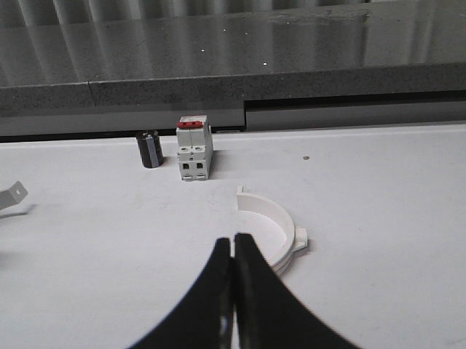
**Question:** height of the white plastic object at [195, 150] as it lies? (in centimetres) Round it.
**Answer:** 7

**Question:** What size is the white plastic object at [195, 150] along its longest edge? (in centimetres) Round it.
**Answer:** 8

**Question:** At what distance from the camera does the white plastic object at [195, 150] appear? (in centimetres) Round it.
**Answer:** 45

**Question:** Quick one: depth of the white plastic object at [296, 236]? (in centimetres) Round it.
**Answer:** 34

